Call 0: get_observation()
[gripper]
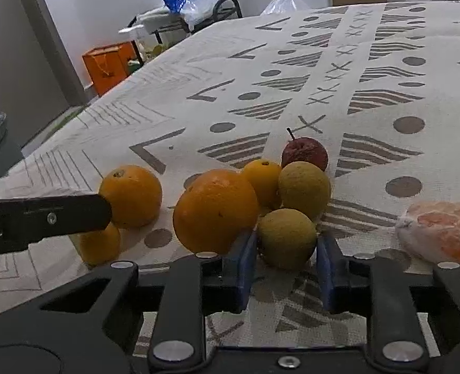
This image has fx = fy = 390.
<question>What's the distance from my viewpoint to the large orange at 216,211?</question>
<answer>Looks like 17.7 cm.</answer>
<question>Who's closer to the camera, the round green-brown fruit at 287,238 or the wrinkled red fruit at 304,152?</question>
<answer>The round green-brown fruit is closer.</answer>
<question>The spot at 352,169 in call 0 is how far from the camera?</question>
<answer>I'd estimate 21.1 cm.</answer>
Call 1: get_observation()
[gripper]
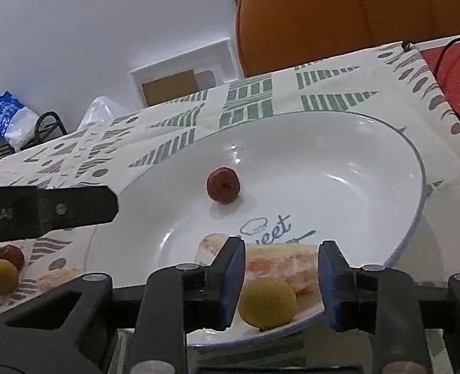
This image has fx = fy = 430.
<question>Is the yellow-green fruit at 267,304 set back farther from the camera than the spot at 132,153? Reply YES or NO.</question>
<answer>NO.</answer>
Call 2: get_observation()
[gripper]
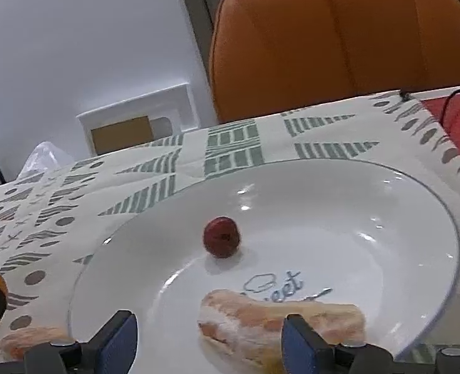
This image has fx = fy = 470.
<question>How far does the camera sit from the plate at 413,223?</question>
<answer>I'd estimate 24.5 cm.</answer>
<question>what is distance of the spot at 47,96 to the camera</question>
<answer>It's 180.7 cm away.</answer>
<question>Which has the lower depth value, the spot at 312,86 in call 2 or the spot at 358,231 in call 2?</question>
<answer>the spot at 358,231 in call 2</answer>
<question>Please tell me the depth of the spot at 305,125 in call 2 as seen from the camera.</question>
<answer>The spot at 305,125 in call 2 sits about 49.5 cm away.</answer>
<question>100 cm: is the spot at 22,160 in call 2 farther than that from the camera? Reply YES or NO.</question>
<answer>YES.</answer>
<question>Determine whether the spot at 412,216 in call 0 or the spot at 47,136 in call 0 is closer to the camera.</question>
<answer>That would be the spot at 412,216 in call 0.</answer>
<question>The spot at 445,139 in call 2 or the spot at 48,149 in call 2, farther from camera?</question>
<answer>The spot at 48,149 in call 2 is more distant.</answer>
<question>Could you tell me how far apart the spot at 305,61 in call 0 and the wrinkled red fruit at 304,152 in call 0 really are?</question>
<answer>Around 16.4 cm, point to point.</answer>
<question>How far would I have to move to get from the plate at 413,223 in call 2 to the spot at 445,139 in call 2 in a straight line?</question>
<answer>roughly 12.5 cm</answer>
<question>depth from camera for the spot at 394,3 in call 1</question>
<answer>Roughly 70.4 cm.</answer>
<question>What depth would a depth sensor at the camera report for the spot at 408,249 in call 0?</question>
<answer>15.6 cm.</answer>
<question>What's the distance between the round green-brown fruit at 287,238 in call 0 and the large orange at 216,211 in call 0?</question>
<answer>They're about 4.4 cm apart.</answer>
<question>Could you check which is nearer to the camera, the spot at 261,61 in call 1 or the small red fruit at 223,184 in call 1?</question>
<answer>The closer one is the small red fruit at 223,184 in call 1.</answer>
